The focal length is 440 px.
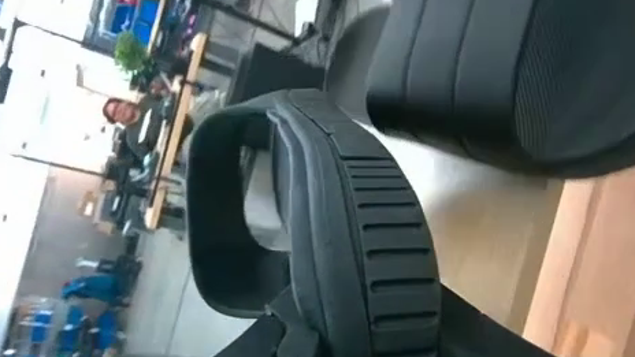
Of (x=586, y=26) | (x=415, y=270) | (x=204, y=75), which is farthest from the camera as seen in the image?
(x=204, y=75)

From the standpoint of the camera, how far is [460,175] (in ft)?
0.796

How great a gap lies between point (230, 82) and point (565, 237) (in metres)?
2.496

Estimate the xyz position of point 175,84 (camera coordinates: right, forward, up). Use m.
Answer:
(-0.876, 2.765, 0.581)

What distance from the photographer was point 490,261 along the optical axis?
0.213 m

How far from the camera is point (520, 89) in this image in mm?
163

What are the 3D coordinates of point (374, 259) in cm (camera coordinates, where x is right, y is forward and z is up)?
(1.0, 7.5, -1.4)

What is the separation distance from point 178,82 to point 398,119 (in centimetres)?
271.8

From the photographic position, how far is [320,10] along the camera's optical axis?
3.014 meters

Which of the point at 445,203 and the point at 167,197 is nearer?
the point at 445,203

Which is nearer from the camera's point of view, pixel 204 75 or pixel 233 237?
pixel 233 237

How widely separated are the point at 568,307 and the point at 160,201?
264.0cm

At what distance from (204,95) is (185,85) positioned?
0.131 meters

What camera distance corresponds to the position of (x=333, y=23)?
3.001 metres

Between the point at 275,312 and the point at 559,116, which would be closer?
the point at 275,312

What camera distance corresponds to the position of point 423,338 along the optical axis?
6.8 cm

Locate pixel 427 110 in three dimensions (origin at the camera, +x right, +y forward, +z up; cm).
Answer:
(4.7, 18.9, 2.9)

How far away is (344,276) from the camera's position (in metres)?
0.071

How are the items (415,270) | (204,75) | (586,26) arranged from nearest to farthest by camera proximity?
(415,270)
(586,26)
(204,75)

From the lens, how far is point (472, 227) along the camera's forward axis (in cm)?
22.8

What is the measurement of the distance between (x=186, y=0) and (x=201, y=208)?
2.861 meters

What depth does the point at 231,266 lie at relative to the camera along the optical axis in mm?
189

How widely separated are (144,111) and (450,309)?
3089mm
